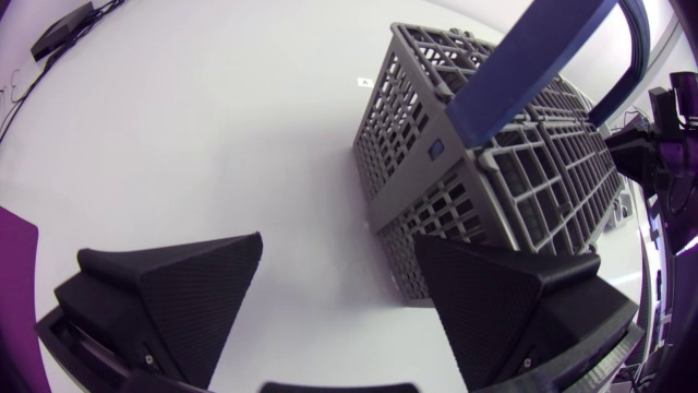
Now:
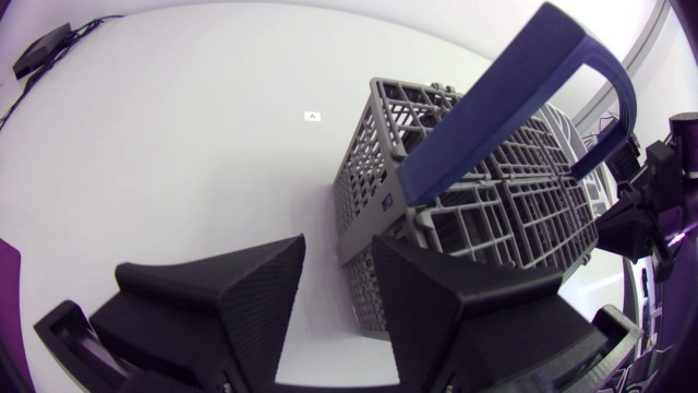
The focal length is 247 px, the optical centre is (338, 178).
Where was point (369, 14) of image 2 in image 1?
out of view
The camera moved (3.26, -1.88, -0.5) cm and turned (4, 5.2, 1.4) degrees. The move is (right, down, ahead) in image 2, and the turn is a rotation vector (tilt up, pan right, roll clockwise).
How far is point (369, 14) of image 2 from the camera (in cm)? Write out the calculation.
Same point in image 1: out of view, so can't triangulate
Depth by eye ≈ 50.9 cm
